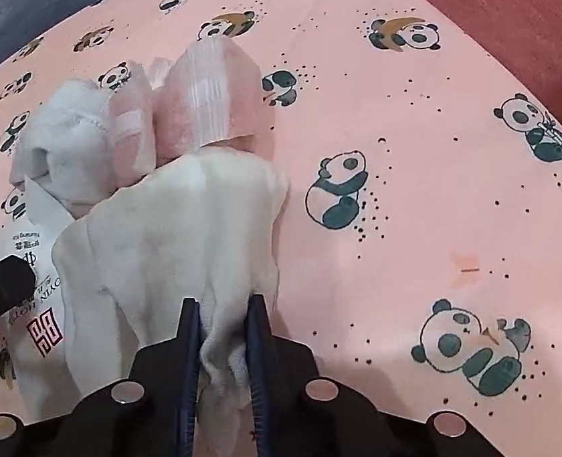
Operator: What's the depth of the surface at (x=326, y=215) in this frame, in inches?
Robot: 5.6 inches
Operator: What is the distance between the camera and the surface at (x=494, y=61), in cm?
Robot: 15.6 centimetres
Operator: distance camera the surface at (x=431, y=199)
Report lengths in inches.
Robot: 5.3 inches
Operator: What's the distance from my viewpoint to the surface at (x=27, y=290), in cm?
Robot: 14.6 centimetres
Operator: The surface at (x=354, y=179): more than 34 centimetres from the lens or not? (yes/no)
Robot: No
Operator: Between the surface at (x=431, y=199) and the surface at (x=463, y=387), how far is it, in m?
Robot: 0.062 metres
